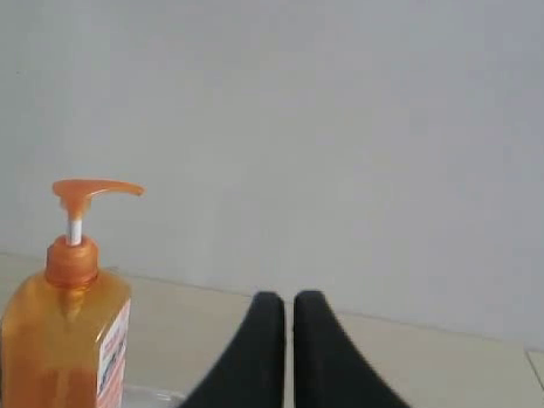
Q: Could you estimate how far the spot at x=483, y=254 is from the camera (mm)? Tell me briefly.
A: Estimated at 757 millimeters.
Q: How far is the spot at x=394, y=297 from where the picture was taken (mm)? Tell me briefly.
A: Maybe 802 millimeters.
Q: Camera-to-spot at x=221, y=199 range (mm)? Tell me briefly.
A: Depth: 761 millimeters.
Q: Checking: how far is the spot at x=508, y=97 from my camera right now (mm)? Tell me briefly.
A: Roughly 661 millimeters from the viewpoint.
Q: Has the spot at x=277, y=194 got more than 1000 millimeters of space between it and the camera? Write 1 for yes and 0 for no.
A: 0
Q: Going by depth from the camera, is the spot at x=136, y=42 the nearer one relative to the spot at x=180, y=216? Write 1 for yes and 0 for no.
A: 1
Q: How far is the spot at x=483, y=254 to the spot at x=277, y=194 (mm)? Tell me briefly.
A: approx 283 millimeters
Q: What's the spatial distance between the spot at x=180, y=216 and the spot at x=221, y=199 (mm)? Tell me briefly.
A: Somewhere around 64 millimeters.
